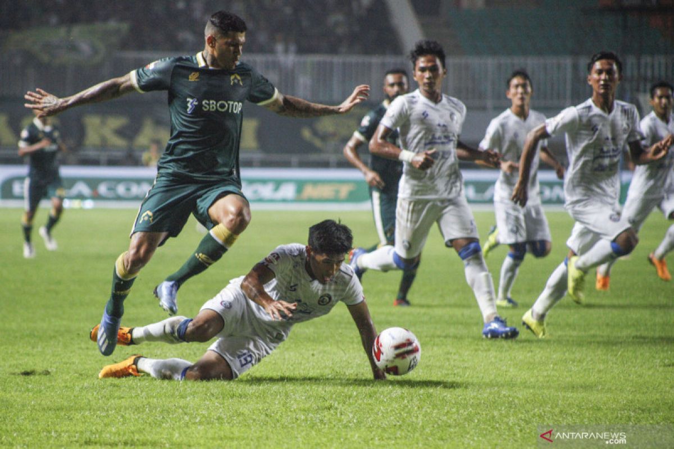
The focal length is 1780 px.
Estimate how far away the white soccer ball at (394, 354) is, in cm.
1107.0
